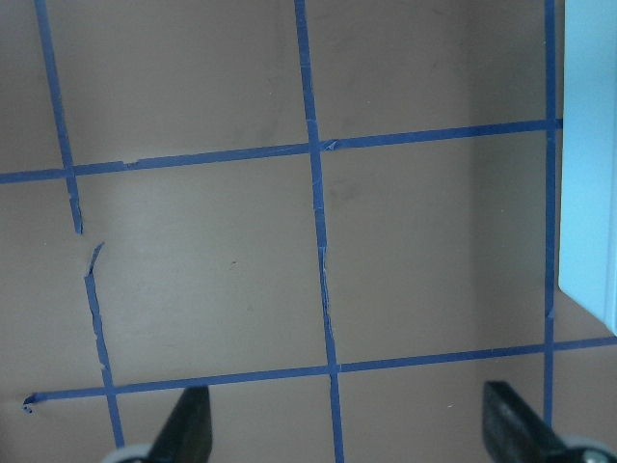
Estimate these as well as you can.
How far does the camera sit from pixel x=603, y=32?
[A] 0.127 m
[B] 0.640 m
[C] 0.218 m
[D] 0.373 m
D
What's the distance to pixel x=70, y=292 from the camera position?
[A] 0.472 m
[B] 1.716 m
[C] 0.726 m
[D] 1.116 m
A
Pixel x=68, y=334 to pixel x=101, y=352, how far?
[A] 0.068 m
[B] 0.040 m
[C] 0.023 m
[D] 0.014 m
B
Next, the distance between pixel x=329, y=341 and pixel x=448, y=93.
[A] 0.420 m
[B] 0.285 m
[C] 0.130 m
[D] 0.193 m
B
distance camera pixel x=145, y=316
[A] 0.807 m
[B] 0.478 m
B
